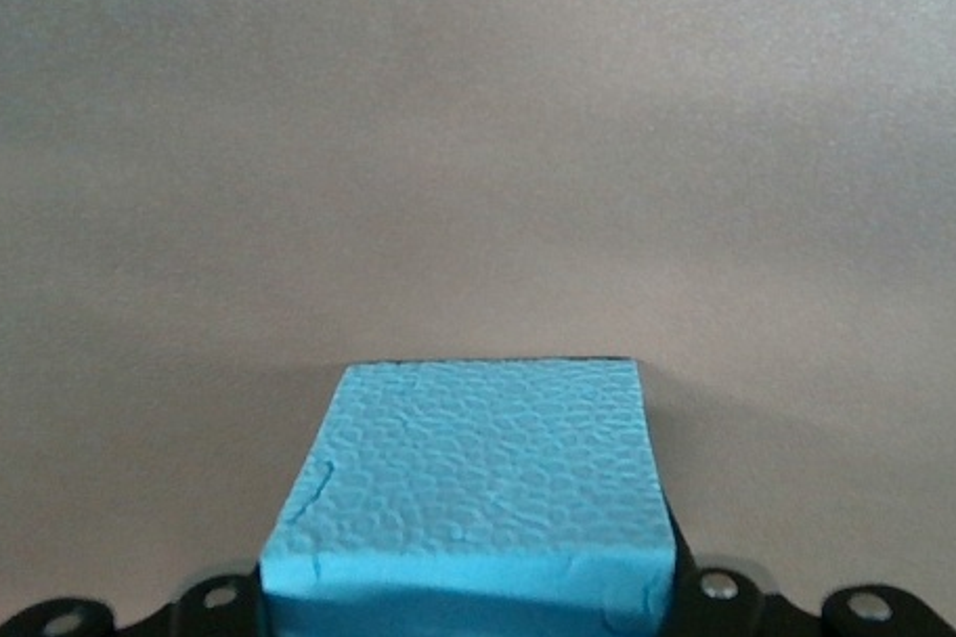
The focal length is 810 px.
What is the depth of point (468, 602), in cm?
11.0
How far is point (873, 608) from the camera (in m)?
0.105
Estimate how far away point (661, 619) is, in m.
0.110
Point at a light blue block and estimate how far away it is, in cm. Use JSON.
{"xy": [468, 552], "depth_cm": 10.9}
